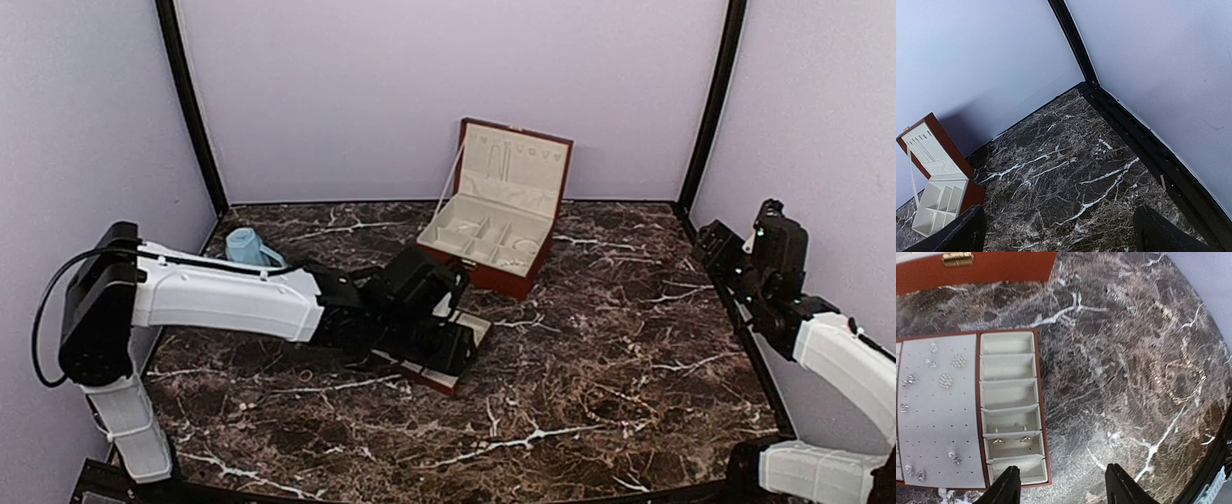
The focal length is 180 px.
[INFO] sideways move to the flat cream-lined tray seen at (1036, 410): left by 0.024 meters
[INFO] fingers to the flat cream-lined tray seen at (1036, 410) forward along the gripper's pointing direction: 0.077 meters
